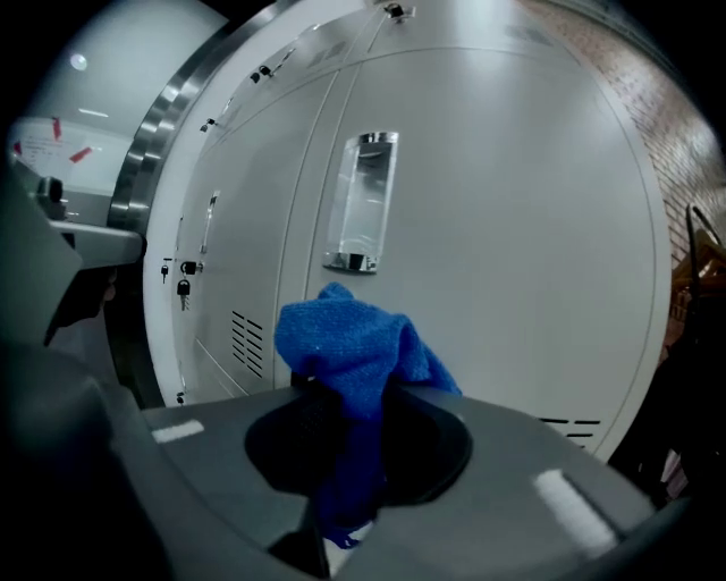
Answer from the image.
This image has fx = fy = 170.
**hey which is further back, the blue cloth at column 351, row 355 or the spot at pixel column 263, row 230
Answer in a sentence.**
The spot at pixel column 263, row 230 is more distant.

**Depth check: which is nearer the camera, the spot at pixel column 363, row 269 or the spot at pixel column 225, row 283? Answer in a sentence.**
The spot at pixel column 363, row 269 is nearer the lens.

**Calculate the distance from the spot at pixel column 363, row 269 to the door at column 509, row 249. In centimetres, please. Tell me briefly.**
Somewhere around 8.3 centimeters.

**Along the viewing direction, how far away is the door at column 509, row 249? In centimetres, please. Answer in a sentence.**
It's 7.2 centimeters away.

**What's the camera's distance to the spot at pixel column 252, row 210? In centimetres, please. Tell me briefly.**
Estimated at 16.0 centimeters.

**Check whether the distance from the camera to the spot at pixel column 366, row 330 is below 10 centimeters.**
yes

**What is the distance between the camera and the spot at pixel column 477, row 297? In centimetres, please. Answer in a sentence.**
The spot at pixel column 477, row 297 sits about 8.0 centimeters away.

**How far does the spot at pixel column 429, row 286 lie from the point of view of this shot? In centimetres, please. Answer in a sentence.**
I'd estimate 9.0 centimeters.

